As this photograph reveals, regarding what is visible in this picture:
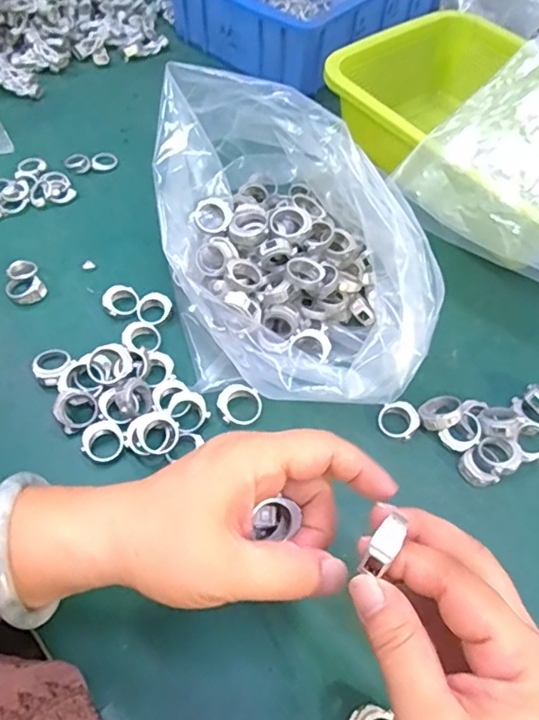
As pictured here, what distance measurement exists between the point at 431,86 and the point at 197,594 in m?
0.545

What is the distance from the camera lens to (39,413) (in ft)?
1.188

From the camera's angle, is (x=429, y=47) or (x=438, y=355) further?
(x=429, y=47)

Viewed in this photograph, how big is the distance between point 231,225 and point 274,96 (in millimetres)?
85

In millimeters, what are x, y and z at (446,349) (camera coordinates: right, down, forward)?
(130, -7, 413)

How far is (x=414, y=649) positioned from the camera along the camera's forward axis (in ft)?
0.659

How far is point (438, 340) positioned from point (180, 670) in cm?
27.6

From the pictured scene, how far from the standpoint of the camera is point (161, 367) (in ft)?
1.266

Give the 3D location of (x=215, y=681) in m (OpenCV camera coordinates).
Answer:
(-0.028, 0.165, 0.287)

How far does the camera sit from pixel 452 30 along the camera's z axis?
54.2cm

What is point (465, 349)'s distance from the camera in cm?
41.6

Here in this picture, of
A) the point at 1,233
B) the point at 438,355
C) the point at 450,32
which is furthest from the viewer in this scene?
the point at 450,32

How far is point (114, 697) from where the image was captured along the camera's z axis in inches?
11.04

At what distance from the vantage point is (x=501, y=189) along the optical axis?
0.403 meters

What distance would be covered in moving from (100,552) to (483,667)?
14.9 cm

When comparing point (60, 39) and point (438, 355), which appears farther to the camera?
point (60, 39)

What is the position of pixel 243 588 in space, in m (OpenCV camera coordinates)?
(-0.010, 0.089, 0.218)

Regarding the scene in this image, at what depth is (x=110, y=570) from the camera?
0.227 metres

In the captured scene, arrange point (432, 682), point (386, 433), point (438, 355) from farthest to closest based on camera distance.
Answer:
point (438, 355), point (386, 433), point (432, 682)

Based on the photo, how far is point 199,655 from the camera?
294mm

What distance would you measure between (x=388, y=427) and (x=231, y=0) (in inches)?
17.32

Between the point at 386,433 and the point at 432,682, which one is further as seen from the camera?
the point at 386,433

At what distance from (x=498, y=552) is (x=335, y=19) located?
48.0cm
